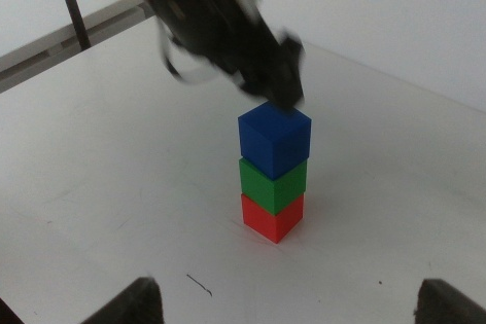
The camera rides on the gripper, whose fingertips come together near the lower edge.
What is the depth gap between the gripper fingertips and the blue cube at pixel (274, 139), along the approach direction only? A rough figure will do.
Approximately 30 cm.

